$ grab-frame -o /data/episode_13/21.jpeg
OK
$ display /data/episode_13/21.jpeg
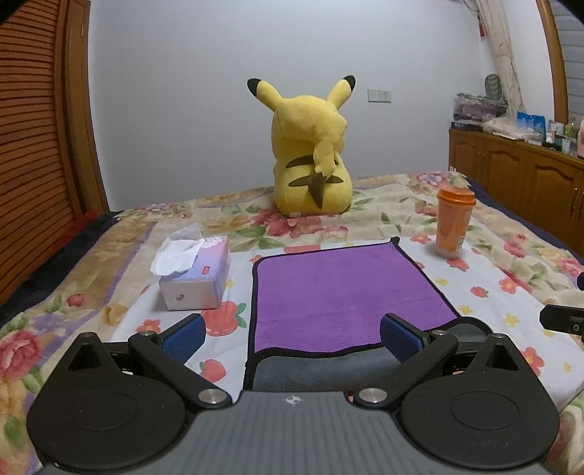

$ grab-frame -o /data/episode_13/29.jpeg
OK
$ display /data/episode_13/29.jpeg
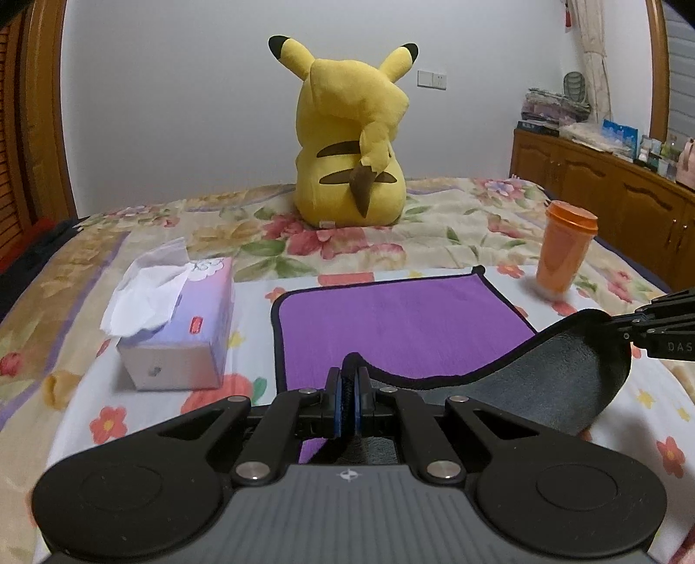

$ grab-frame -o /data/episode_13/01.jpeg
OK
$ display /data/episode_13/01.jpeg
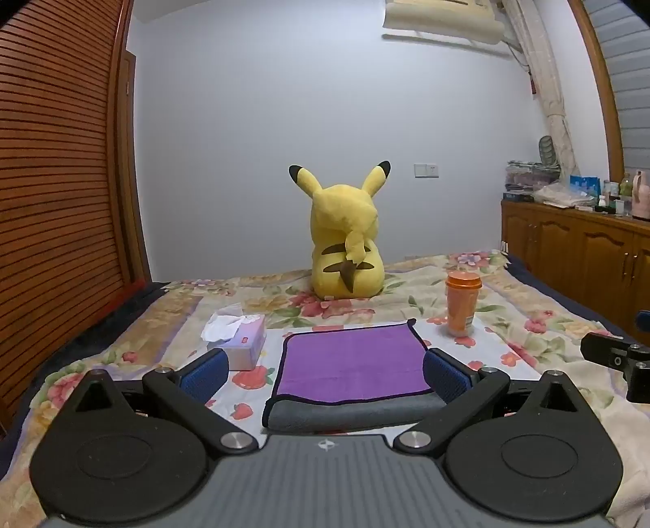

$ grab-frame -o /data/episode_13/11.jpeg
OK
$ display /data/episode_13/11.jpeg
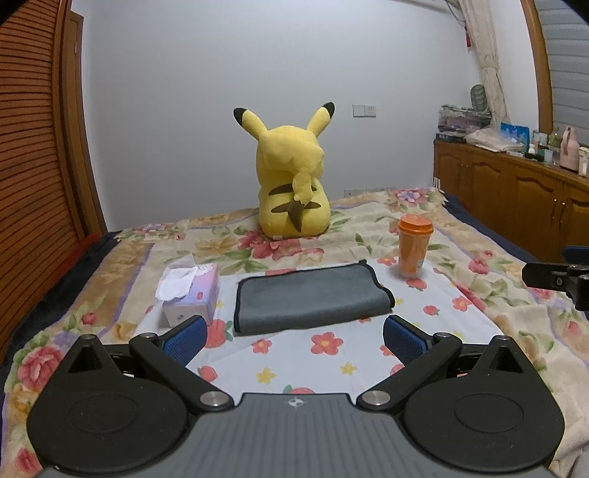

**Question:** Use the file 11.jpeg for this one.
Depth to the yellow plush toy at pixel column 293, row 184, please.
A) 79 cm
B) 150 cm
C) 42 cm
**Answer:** A)

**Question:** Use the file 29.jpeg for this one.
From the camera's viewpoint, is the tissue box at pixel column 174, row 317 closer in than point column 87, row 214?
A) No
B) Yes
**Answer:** B)

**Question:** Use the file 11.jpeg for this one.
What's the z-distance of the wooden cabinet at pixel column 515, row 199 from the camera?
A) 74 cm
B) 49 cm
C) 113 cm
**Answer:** C)

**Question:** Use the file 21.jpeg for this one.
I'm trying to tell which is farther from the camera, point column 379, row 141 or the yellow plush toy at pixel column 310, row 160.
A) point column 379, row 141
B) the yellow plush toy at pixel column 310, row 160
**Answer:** A)

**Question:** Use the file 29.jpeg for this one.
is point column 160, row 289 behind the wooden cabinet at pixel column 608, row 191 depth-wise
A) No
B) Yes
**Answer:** A)

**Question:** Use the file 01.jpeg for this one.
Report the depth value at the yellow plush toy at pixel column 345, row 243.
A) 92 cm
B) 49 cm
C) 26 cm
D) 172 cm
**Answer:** A)

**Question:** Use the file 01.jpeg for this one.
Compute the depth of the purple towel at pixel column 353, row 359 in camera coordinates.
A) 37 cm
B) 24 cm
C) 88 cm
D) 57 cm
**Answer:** D)

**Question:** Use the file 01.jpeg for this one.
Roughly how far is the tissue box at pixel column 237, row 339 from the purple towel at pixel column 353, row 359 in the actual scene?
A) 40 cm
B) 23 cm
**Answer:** B)

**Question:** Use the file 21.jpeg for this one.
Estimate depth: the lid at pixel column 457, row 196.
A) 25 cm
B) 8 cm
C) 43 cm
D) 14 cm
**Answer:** C)

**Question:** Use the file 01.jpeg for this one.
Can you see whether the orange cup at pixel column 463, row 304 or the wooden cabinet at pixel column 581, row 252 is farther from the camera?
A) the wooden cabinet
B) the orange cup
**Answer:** A)

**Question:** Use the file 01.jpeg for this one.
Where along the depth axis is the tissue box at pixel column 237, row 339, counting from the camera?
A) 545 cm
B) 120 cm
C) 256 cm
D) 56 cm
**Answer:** D)

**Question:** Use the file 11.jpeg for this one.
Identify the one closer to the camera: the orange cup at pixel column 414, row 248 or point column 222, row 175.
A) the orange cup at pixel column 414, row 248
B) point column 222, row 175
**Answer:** A)

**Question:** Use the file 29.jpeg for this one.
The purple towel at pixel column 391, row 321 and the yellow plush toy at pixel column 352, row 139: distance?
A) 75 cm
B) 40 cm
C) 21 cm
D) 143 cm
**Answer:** B)

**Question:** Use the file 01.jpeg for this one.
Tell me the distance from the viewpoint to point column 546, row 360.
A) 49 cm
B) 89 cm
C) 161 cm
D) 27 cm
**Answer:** A)

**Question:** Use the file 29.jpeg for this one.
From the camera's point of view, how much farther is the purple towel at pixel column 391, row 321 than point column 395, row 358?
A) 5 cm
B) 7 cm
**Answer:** A)

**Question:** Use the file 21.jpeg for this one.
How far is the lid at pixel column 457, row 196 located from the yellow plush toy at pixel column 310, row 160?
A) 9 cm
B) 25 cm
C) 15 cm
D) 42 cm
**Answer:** D)

